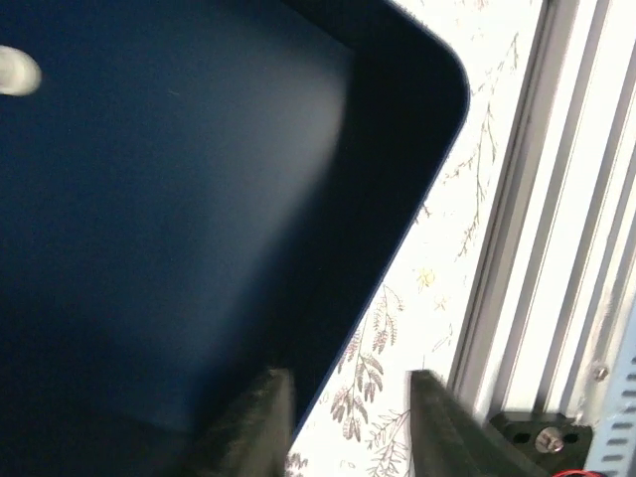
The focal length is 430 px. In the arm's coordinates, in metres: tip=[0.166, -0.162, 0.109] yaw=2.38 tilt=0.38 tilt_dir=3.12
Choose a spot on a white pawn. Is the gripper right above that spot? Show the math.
White pawn: pixel (2, 69)
Going straight down, the gripper lands at: (283, 274)
Gap right in the picture ≈ -0.091 m
Gap up in the picture ≈ 0.081 m
Picture right, in the arm's axes = (cos(yaw), sin(yaw)) = (cos(2.38), sin(2.38)) = (-0.724, 0.690)
Picture up, in the arm's axes = (-sin(yaw), cos(yaw)) = (-0.690, -0.724)
Move = gap right × picture right + gap up × picture up = -0.091 × (-0.724, 0.690) + 0.081 × (-0.690, -0.724) = (0.010, -0.121) m
Target = tip + move = (0.166, -0.162) + (0.010, -0.121) = (0.176, -0.283) m
Length of the move = √(0.010² + (-0.121)²) = 0.121 m
Lined up (within 0.02 m)? 0.121 ≥ 0.02, so no
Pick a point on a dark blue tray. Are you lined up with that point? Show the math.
Dark blue tray: pixel (181, 196)
Going straight down, the gripper lands at: (283, 274)
Gap right in the picture ≈ -0.040 m
Gap up in the picture ≈ 0.036 m
Picture right, in the arm's axes = (cos(yaw), sin(yaw)) = (cos(2.38), sin(2.38)) = (-0.724, 0.690)
Picture up, in the arm's axes = (-sin(yaw), cos(yaw)) = (-0.690, -0.724)
Move = gap right × picture right + gap up × picture up = -0.040 × (-0.724, 0.690) + 0.036 × (-0.690, -0.724) = (0.004, -0.054) m
Target = tip + move = (0.166, -0.162) + (0.004, -0.054) = (0.170, -0.216) m
Length of the move = √(0.004² + (-0.054)²) = 0.054 m
Lined up (within 0.02 m)? 0.054 ≥ 0.02, so no
